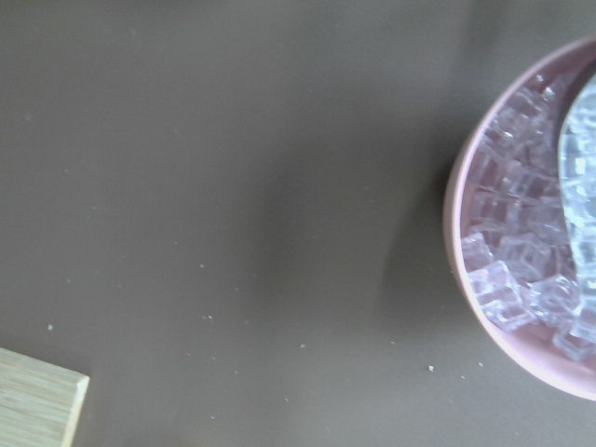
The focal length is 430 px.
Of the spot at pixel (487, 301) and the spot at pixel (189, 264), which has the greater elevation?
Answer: spot at pixel (487, 301)
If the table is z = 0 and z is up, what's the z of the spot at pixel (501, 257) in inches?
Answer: 2
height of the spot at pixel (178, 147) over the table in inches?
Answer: 0
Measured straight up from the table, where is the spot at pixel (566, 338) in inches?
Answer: 2
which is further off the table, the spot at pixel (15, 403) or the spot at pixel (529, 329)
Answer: spot at pixel (529, 329)
